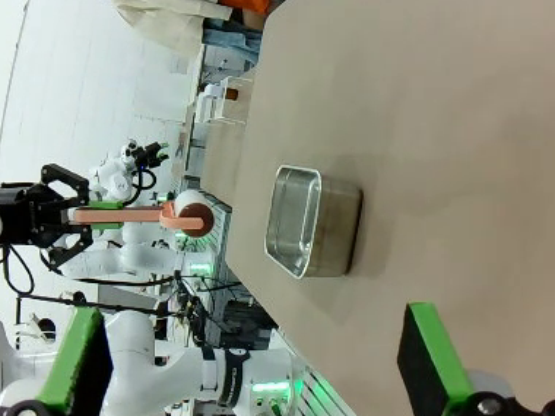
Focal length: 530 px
Operator: The table at [497, 37] or the pan at [316, 222], which one's closer?
Robot: table
Operator: Say whether the spot at [490, 78] sits closer to the lens than the spot at [246, 269] does.
Robot: Yep
Operator: From the camera, how far is the spot at [2, 120] (millimeters)? Leave out the unit.
Robot: 3936
Operator: What's the straight distance from the pan at [316, 222] over to the table at [497, 37] (millimeters)? Leave out the unit.
Robot: 269
Operator: Along the viewing direction, how far away is the spot at [139, 355] (millimeters)? Leave out the unit.
Robot: 988
Operator: Find the distance between the spot at [47, 43] and the camera. Answer in millimeters. Leave out the unit.
Robot: 3986
Operator: What's the distance from my viewpoint to the spot at [447, 250] (millimeters)? Leave out the unit.
Robot: 426
